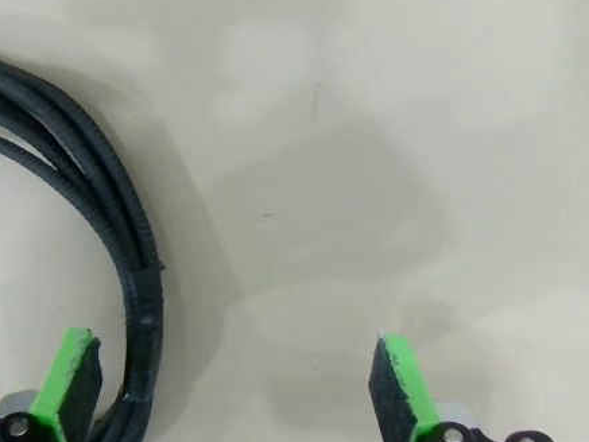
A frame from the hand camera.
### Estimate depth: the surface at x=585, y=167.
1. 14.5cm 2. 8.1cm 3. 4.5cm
1

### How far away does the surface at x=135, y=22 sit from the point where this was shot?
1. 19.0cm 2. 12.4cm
2

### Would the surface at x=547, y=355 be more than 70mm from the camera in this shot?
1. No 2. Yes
2

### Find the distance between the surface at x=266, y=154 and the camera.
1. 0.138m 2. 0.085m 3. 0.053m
1

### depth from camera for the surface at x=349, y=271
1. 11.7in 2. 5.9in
2

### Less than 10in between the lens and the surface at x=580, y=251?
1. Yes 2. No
1

